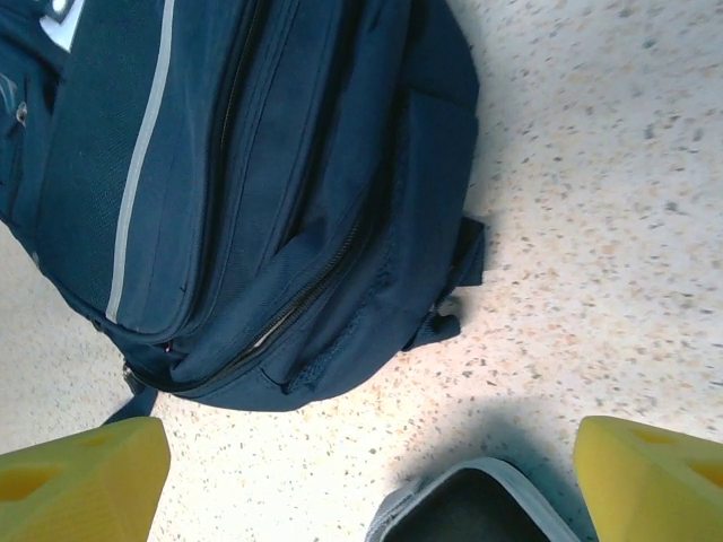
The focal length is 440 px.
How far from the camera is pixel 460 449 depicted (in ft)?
0.698

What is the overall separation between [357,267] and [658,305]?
12.0cm

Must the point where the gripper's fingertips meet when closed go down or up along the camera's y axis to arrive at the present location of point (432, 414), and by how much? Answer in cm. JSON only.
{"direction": "down", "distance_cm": 3.5}

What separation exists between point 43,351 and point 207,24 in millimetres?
433

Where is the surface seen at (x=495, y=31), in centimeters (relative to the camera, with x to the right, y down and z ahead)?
(6.4, -11.8, 21.2)

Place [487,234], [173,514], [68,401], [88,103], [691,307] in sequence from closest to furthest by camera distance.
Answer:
[691,307] → [487,234] → [88,103] → [173,514] → [68,401]

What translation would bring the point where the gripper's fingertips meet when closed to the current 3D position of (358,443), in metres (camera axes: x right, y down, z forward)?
(-0.004, 0.058, 0.151)

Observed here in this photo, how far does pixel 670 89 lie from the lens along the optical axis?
6.79 inches

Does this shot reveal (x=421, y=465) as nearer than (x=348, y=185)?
No

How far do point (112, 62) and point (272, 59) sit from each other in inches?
4.77

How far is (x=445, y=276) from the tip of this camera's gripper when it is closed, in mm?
109

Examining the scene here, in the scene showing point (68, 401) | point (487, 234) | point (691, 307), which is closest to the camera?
point (691, 307)

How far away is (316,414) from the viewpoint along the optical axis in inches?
10.27

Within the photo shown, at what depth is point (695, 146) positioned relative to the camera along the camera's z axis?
168mm

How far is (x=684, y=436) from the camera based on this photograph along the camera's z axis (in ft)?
0.256

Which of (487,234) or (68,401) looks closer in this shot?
(487,234)

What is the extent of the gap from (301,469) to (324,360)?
0.340 feet

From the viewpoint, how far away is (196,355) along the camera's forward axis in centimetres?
23.3

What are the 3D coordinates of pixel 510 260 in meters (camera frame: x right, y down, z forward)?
(0.068, -0.007, 0.204)

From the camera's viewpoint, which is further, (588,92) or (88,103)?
(88,103)

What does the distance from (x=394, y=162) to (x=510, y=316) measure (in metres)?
0.088

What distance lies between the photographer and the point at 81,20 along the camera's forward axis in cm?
25.5

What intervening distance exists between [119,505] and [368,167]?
132 mm

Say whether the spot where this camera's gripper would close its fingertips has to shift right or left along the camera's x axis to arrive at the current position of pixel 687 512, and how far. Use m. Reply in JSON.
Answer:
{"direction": "right", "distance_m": 0.045}

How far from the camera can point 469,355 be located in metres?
0.212

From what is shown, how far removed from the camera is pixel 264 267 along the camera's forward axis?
20.3cm

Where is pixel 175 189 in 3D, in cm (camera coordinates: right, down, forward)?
(-9.2, -4.2, 21.6)
